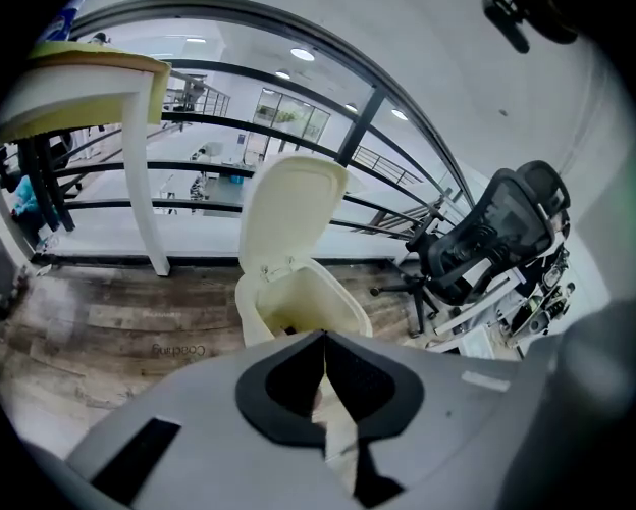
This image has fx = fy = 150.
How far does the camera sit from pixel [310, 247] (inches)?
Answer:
14.0 inches
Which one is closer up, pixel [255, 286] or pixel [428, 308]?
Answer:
pixel [255, 286]
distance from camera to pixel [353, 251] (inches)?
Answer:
42.0 inches
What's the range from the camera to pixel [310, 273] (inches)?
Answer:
15.1 inches
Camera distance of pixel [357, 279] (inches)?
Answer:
39.8 inches
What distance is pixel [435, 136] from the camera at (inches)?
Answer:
23.6 inches
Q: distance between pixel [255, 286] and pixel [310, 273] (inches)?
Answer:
5.7 inches
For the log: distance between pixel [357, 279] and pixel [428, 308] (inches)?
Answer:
30.4 inches
